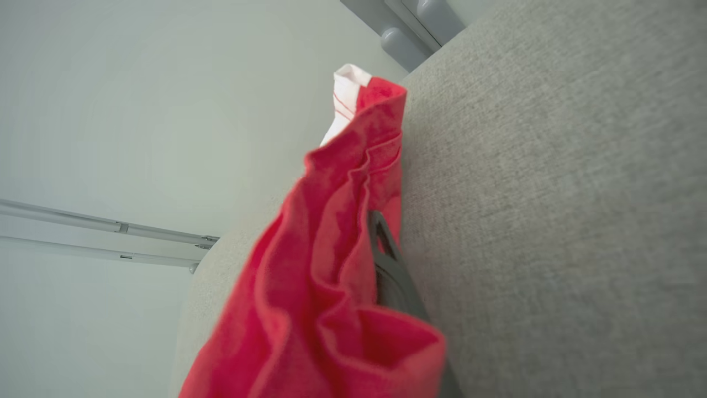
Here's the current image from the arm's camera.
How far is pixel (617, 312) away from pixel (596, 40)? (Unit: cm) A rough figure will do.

Somewhere around 9 centimetres.

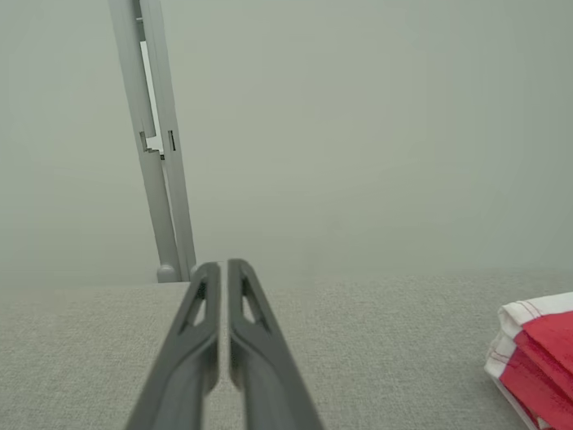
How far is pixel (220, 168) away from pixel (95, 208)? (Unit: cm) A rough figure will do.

Somewhere around 26 centimetres.

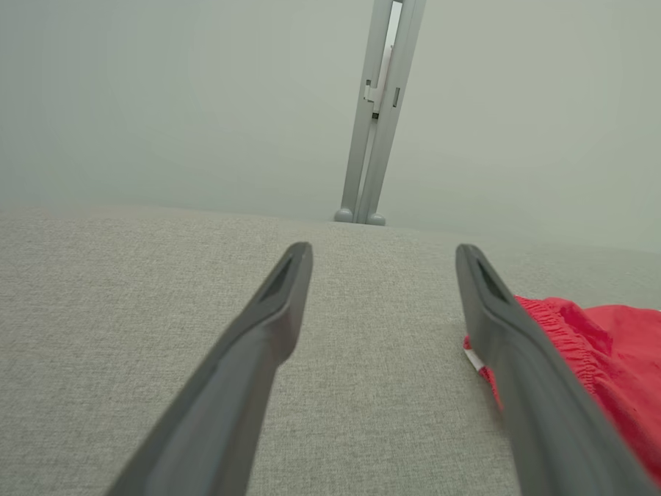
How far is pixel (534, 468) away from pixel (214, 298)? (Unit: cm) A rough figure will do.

Somewhere around 26 centimetres.

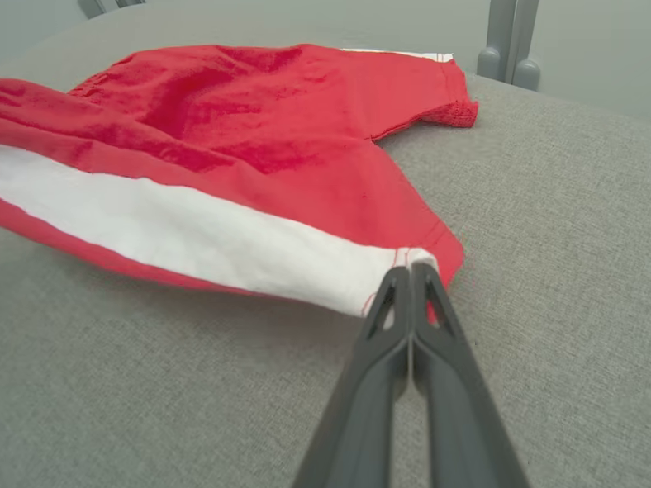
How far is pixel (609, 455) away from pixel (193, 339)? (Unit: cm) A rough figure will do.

Somewhere around 22 centimetres.

